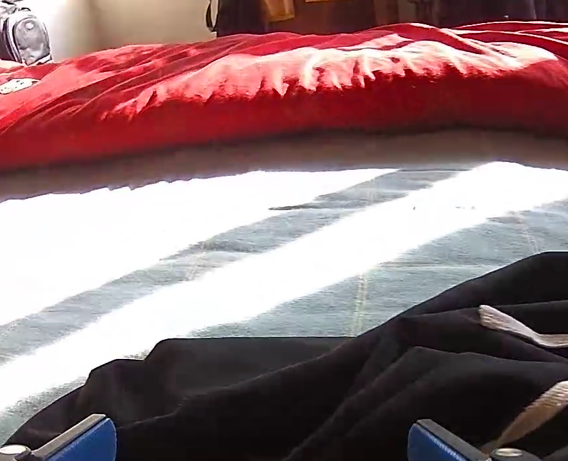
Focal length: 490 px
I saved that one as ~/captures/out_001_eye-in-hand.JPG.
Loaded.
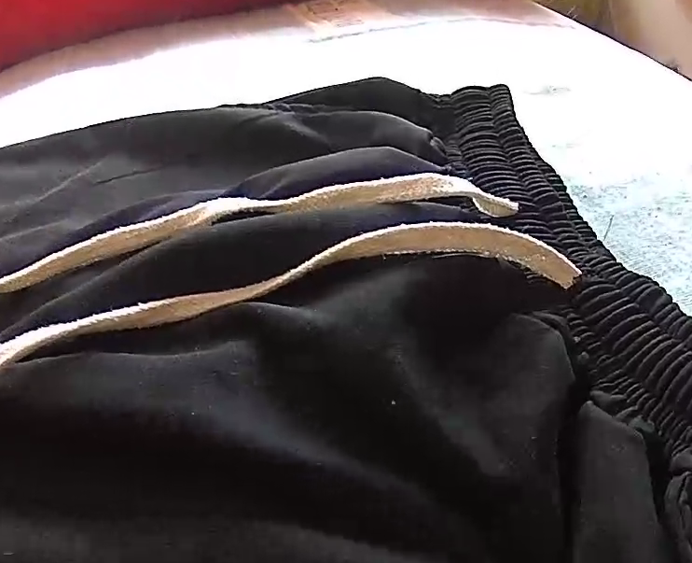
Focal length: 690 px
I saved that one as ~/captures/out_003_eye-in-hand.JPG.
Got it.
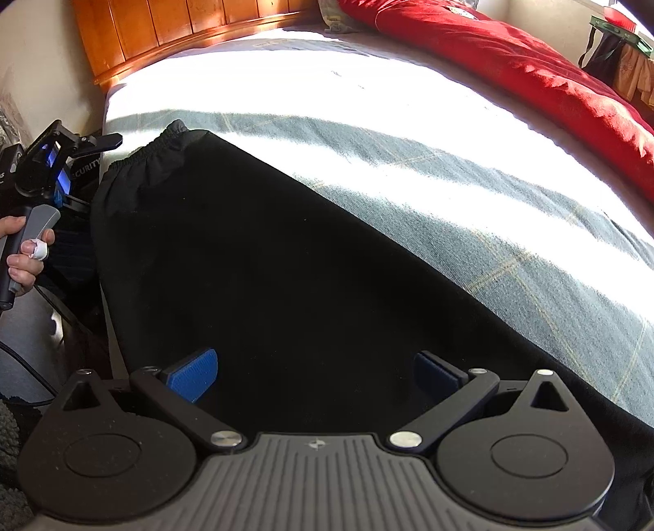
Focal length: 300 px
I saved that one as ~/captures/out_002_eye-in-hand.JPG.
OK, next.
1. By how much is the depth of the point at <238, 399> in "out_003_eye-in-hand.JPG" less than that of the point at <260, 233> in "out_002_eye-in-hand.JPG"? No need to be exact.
61 mm
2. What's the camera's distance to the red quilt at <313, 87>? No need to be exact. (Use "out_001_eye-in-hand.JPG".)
roughly 680 mm
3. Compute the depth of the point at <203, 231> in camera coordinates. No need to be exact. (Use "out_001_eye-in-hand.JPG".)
roughly 515 mm
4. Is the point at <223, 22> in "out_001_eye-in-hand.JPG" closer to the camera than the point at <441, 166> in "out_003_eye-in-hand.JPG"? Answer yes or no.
no
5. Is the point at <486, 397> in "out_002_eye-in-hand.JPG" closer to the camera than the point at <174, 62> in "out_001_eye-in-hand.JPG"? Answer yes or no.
yes
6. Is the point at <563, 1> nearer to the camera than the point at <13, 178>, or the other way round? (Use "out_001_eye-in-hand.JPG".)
the point at <13, 178>
